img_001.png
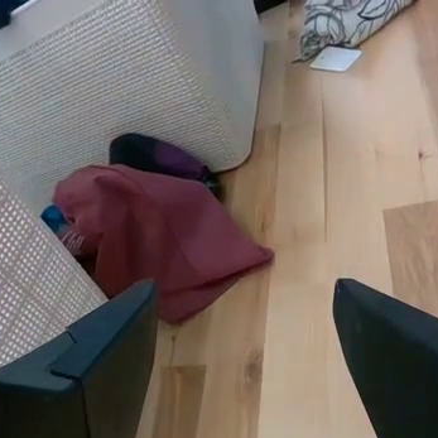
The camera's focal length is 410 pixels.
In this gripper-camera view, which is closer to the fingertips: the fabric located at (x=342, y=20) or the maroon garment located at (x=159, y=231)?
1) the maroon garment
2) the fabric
1) the maroon garment
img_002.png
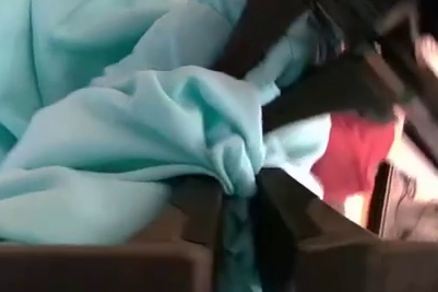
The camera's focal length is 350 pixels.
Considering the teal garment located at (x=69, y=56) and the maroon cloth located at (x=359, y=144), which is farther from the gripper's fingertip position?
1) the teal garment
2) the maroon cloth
2) the maroon cloth
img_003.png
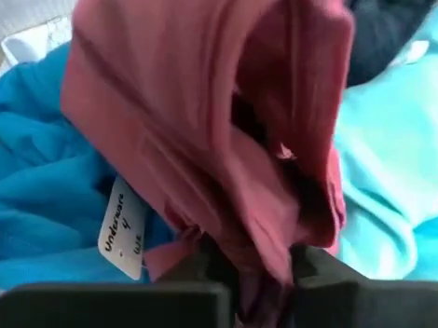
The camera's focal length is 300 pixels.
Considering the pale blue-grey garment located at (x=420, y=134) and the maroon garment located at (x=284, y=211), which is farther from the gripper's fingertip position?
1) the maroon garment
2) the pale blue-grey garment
2) the pale blue-grey garment
